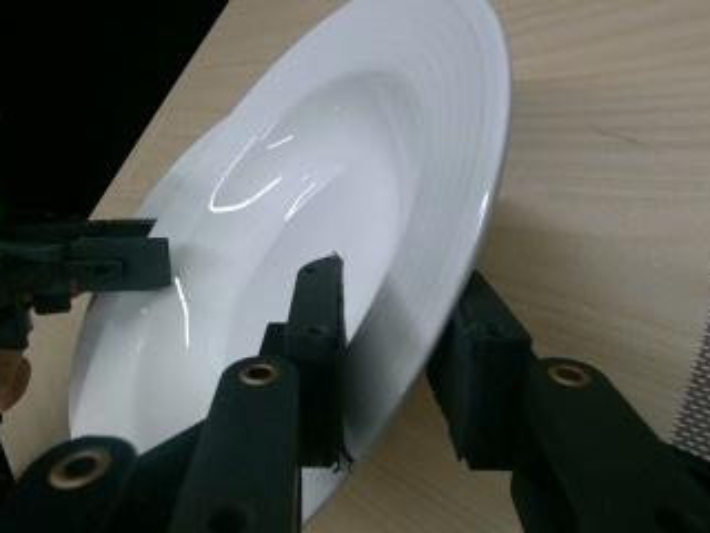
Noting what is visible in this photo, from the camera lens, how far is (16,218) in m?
0.247

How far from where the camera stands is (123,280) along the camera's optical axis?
0.211 m

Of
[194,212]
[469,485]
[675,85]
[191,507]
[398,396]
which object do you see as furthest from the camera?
[194,212]

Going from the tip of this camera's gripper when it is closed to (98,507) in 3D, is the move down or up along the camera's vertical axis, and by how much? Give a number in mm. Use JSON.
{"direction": "down", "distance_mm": 19}

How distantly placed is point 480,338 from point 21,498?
0.195 feet

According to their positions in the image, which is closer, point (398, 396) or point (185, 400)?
point (398, 396)

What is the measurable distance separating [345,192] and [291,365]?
124mm

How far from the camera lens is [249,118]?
0.763 ft

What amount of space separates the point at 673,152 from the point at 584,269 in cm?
5.1

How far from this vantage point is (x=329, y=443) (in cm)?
7.5

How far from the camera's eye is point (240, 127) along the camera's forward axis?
235mm

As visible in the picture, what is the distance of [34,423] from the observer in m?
0.346

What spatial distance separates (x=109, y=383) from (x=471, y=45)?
192mm

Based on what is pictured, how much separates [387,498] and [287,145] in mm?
151

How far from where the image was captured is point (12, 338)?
0.687 ft

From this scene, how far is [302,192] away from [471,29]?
0.118 meters

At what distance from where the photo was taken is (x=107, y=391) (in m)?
0.201

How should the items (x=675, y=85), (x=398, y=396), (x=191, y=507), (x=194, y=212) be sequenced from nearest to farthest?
(x=191, y=507) → (x=398, y=396) → (x=675, y=85) → (x=194, y=212)

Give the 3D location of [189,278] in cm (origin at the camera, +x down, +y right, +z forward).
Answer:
(0.6, -7.7, 22.4)

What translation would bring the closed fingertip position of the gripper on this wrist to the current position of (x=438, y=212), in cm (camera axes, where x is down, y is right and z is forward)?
(-1.6, 0.9, -2.3)

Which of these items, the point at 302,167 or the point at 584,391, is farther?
the point at 302,167

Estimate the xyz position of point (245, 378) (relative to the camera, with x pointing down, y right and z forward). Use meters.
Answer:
(0.016, -0.016, 0.068)

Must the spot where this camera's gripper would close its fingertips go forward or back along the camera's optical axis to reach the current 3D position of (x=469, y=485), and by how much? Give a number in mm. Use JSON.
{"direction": "forward", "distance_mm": 44}

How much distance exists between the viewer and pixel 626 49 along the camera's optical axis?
7.77 inches

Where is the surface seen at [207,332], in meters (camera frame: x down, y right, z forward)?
(0.028, -0.064, 0.206)

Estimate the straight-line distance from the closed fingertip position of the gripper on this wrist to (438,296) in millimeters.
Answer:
33
